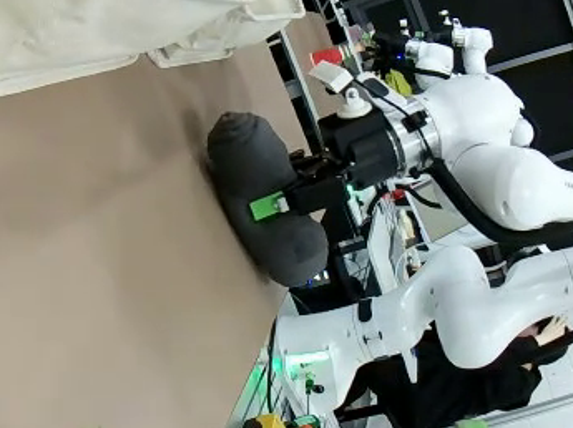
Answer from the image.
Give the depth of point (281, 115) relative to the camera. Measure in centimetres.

103.2

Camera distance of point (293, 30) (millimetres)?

2178

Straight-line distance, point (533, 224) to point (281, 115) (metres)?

0.531

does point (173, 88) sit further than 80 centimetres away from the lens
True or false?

False.

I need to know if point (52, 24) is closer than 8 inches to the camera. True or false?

False.

